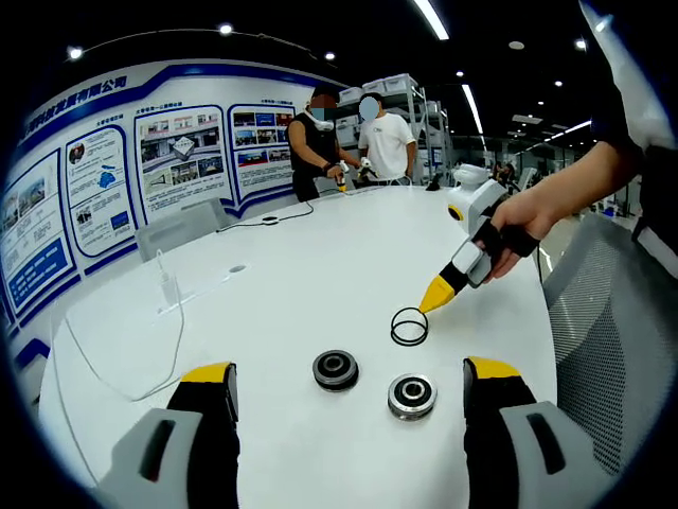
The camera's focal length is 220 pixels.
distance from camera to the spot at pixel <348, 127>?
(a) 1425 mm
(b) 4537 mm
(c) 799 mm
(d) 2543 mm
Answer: (d)
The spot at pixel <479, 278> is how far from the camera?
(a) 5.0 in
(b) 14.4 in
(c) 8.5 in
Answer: (c)
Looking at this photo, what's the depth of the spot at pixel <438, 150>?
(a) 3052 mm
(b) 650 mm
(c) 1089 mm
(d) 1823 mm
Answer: (a)
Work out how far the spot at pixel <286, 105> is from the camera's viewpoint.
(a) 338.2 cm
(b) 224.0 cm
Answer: (b)
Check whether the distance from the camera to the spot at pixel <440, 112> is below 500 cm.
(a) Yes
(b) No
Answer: (a)
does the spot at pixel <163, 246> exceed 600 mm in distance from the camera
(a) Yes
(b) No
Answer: (a)
